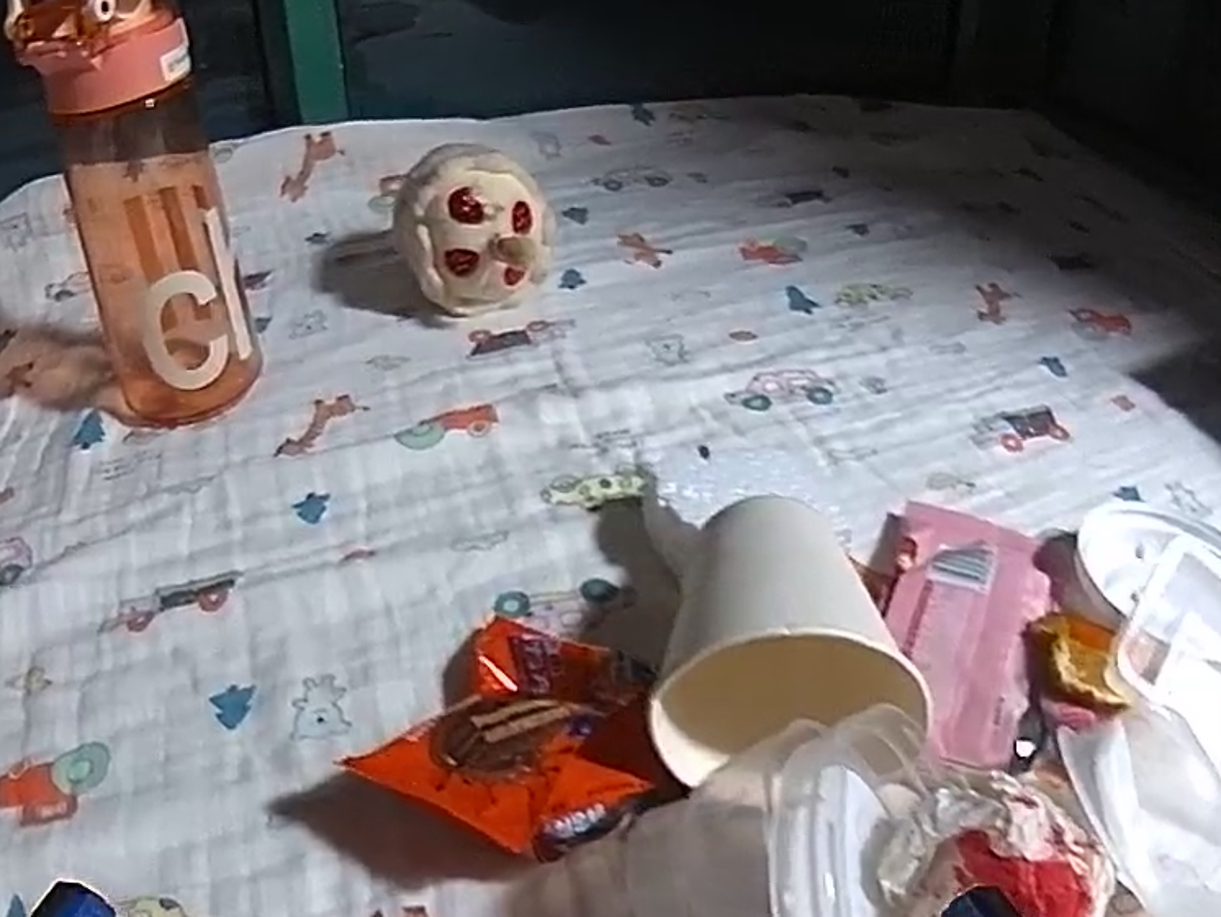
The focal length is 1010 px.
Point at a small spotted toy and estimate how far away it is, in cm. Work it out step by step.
Pixel: (473, 233)
Edge pixels: (392, 233), (549, 227)
Size in pixels = sqrt((549 - 392)^2 + (233 - 227)^2) = 157 px
Real size ≈ 8.1 cm
Depth = focal length * real size / size in pixels = 1010 * 8.1 / 157 = 52.1 cm
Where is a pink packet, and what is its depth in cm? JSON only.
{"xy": [964, 601], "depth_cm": 32.2}
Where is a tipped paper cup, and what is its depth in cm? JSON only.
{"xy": [776, 642], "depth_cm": 25.1}
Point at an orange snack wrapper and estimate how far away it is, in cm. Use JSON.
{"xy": [522, 757], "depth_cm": 27.9}
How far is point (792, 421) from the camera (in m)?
0.436
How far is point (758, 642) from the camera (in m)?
0.252
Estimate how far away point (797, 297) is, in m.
0.519
